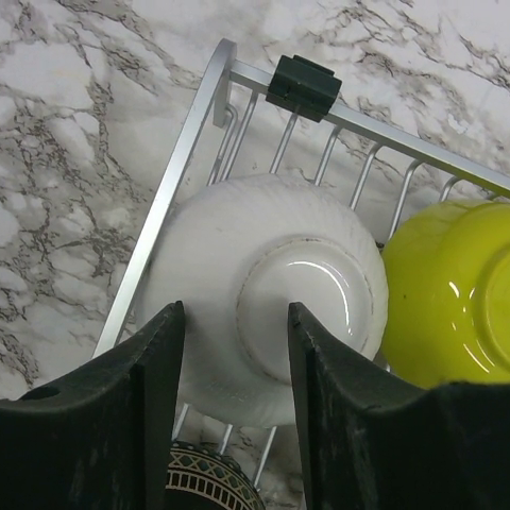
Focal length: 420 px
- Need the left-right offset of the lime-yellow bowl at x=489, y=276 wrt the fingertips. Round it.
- Right 4 inches.
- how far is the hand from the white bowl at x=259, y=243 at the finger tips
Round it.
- 1 inch.
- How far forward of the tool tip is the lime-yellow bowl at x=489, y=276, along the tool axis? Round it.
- 1 inch.
